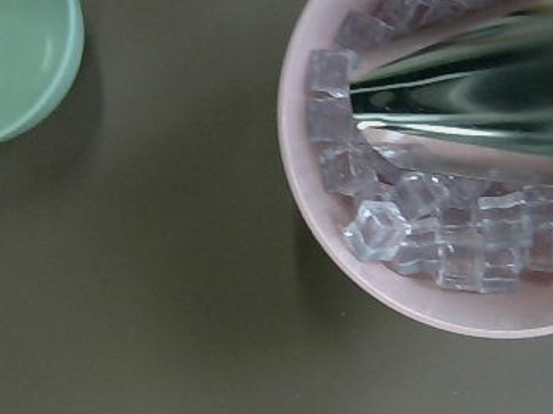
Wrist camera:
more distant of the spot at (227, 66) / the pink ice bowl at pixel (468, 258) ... The spot at (227, 66)
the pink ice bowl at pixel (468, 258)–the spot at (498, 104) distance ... 8.7 centimetres
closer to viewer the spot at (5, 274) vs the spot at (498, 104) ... The spot at (498, 104)
